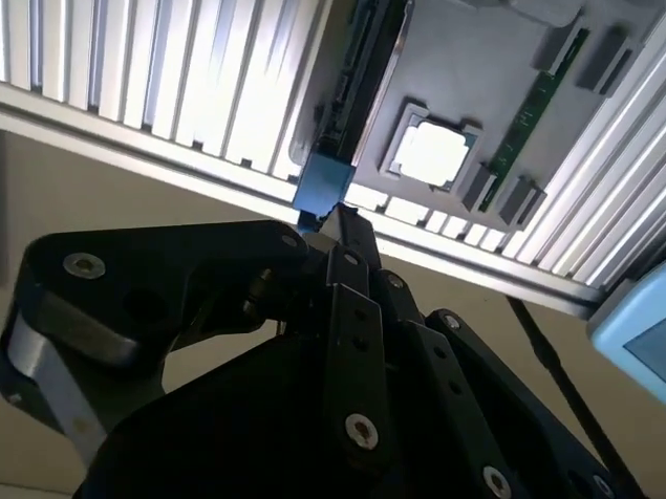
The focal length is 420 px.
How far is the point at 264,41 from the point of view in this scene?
0.30 meters

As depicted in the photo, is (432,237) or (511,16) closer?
(511,16)

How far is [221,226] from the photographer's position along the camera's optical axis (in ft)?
0.34

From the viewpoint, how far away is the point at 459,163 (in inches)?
12.70

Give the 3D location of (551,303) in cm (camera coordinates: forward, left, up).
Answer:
(41.3, -21.8, -5.4)

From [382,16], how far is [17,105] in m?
0.32

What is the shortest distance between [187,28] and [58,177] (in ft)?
0.58

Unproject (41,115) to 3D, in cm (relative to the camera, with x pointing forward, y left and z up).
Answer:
(32.8, 23.4, 10.7)

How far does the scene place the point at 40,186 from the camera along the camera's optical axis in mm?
359

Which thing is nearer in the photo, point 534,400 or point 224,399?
point 224,399

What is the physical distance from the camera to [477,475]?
0.07 m

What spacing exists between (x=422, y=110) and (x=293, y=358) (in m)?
0.27

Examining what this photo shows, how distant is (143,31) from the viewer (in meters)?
0.29

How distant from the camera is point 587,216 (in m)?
0.36

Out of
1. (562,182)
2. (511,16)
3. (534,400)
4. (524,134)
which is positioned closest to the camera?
(534,400)

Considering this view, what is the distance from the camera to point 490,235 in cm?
37.7

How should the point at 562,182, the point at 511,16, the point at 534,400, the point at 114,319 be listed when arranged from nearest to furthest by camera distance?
the point at 114,319
the point at 534,400
the point at 511,16
the point at 562,182

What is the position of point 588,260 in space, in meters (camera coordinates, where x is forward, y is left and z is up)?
(0.388, -0.240, -0.010)

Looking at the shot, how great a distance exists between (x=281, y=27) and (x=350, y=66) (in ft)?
0.54

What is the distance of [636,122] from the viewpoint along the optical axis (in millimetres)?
318

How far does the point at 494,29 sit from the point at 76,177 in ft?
1.15

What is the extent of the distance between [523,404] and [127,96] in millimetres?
340

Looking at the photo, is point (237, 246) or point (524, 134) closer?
point (237, 246)
